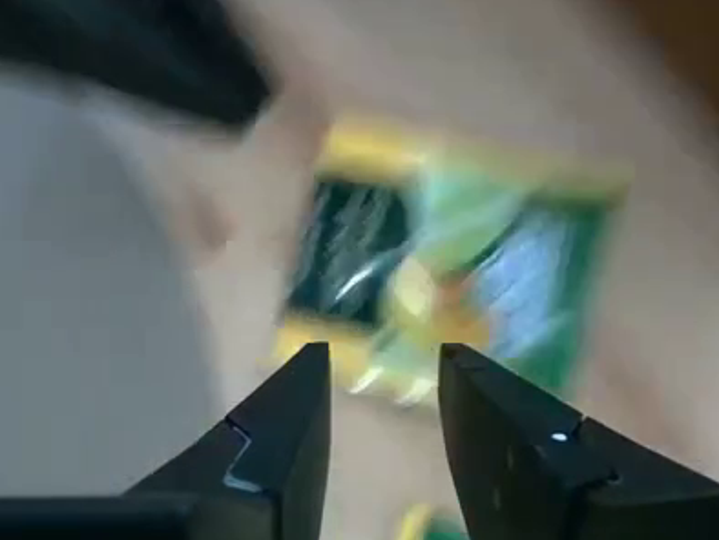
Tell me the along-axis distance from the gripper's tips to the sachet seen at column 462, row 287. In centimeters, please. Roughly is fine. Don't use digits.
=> Four centimetres
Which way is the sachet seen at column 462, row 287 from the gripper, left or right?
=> Right
